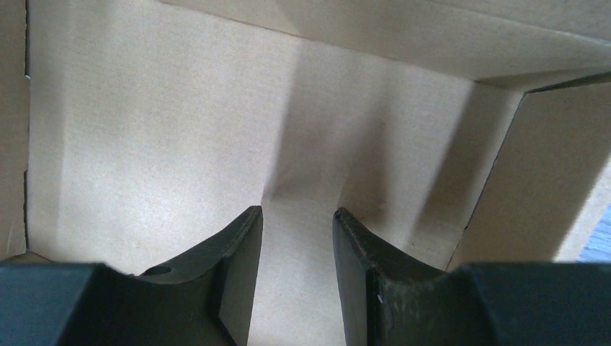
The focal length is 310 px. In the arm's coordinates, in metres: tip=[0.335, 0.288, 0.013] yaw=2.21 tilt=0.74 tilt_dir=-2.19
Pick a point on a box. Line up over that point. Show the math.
Box: pixel (410, 111)
Spot straight below the gripper: (297, 212)
Offset right in the image ≈ 0.049 m
Offset up in the image ≈ 0.048 m
Image right, in the arm's axes = (cos(yaw), sin(yaw)) = (cos(2.21), sin(2.21)) = (-0.597, 0.803)
Image up, in the arm's axes = (-sin(yaw), cos(yaw)) = (-0.803, -0.597)
Move = offset right × image right + offset up × image up = 0.049 × (-0.597, 0.803) + 0.048 × (-0.803, -0.597) = (-0.068, 0.011) m
Goal = tip + move = (0.335, 0.288) + (-0.068, 0.011) = (0.267, 0.299) m
Length of the move = √((-0.068)² + 0.011²) = 0.069 m
Lined up before moving (within 0.02 m)? 0.069 ≥ 0.02, so no
